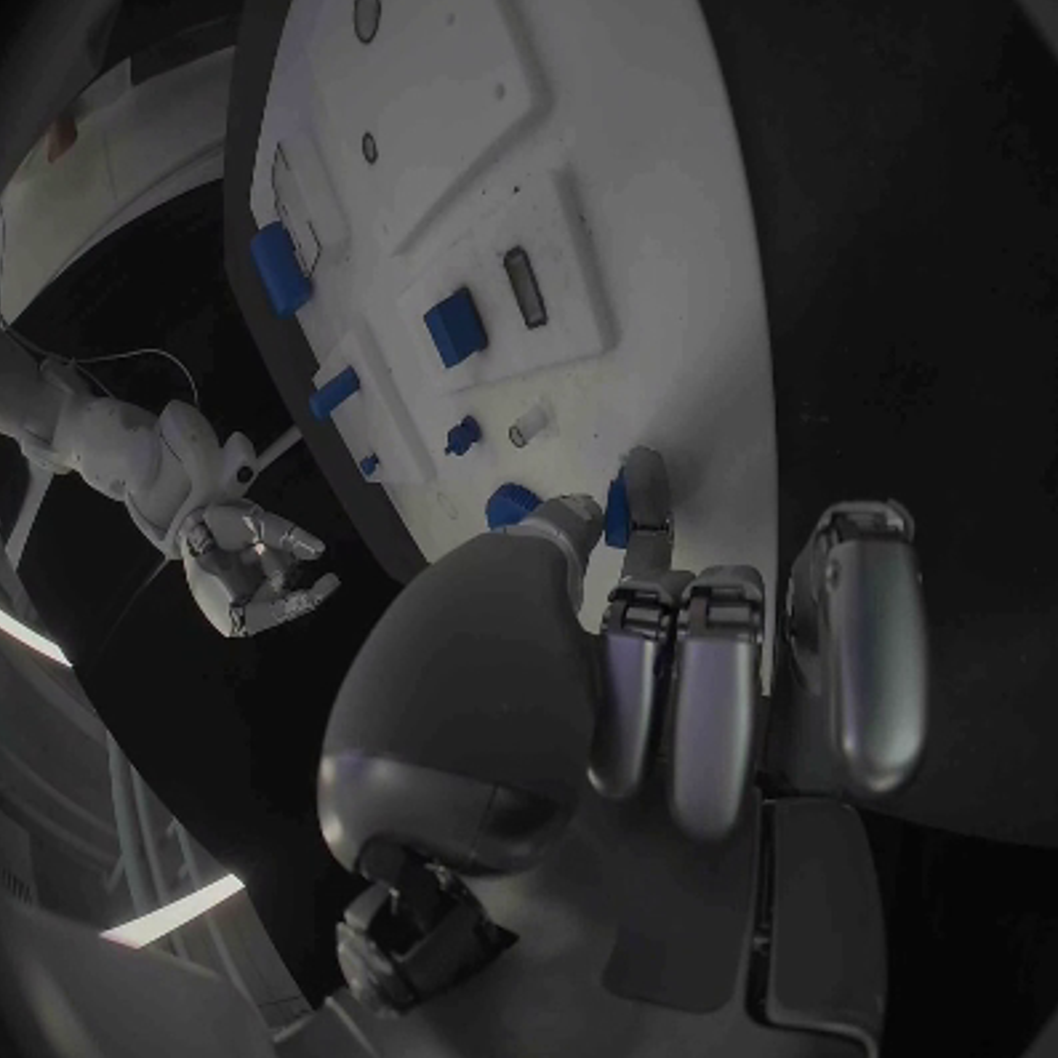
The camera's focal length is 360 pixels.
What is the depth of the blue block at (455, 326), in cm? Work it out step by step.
Physical span ≈ 2.1 cm
Opposite edges: (445, 302), (468, 356)
Span in the image = √((468 − 445)² + (356 − 302)²) = 59 px
Distance = focal length × physical span ÷ span in the image = 360 × 2.1 ÷ 59 = 12.8 cm
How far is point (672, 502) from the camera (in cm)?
14.7
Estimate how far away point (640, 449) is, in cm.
13.4
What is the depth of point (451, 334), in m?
0.133
